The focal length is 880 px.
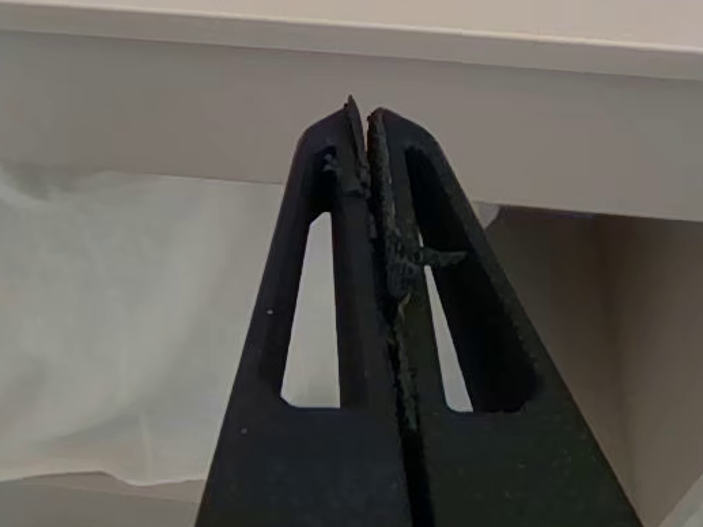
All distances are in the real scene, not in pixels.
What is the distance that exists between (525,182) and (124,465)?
1.508ft

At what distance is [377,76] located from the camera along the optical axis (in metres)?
0.350

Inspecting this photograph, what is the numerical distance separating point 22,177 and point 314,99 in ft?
0.946

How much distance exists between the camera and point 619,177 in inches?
15.52

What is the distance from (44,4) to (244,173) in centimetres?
11.9

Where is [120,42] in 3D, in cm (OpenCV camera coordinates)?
(-9.2, -8.8, 34.1)

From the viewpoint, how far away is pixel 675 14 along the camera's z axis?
0.345 metres

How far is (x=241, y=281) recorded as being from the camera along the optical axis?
0.615 meters

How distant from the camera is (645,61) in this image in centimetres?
33.6

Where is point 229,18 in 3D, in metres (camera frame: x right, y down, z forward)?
(-0.047, -0.094, 0.329)

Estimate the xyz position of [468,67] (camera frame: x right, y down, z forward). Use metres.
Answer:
(0.045, -0.077, 0.344)

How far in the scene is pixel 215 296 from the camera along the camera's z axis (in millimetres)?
625

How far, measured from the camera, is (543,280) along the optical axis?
0.876 metres

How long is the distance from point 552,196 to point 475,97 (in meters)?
0.074

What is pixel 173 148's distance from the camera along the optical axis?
39.4 cm

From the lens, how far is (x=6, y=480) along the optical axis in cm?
71.4
